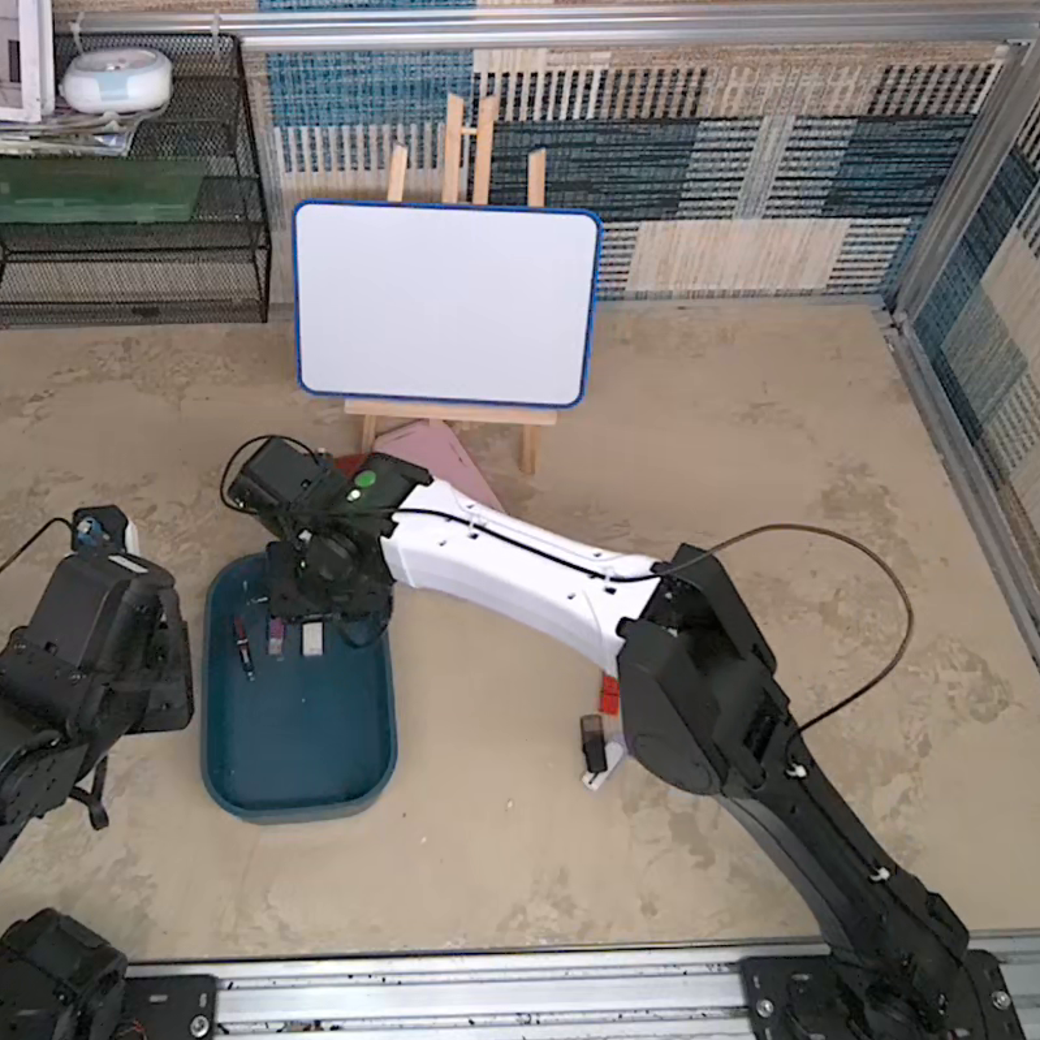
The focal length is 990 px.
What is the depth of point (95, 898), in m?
0.817
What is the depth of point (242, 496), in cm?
75.4
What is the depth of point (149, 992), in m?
0.761
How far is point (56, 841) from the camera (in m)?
0.842
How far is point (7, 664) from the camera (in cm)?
52.4
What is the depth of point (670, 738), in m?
0.560
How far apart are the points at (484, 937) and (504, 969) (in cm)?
2.7
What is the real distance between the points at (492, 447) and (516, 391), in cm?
11.0
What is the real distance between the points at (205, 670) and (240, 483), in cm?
22.0
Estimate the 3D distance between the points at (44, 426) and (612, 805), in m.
0.730
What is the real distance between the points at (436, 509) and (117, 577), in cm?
21.8
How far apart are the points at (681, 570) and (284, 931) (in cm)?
47.0
